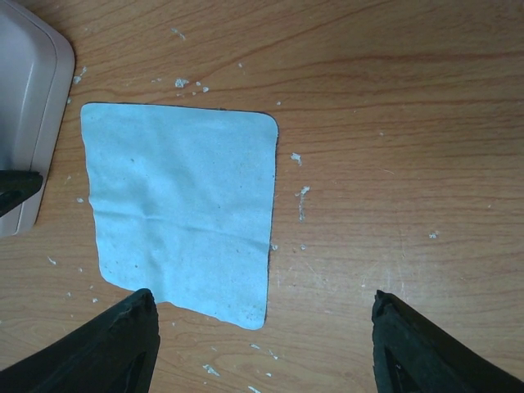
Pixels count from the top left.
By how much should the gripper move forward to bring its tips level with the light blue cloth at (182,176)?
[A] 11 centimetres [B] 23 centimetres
A
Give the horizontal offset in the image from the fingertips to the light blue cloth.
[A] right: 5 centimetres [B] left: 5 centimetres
B
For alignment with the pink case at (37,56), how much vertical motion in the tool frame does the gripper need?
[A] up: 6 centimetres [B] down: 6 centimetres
A
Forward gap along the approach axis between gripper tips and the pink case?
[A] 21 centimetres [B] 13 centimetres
B
